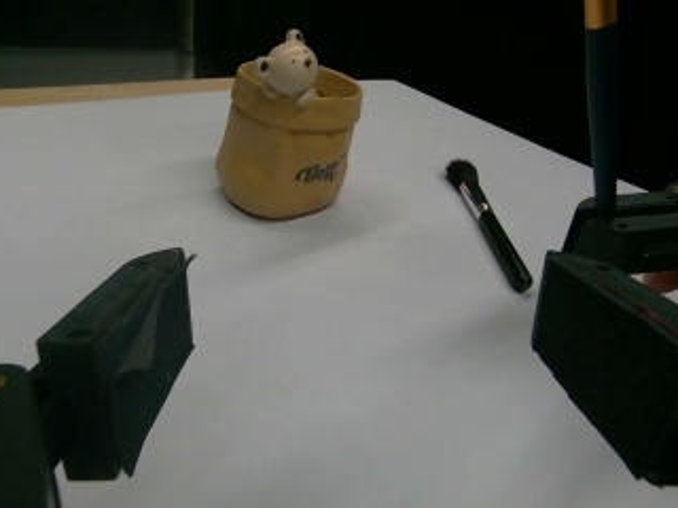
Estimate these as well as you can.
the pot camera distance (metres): 0.256
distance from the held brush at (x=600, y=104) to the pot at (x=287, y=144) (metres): 0.158
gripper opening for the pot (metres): 0.072
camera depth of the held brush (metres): 0.136
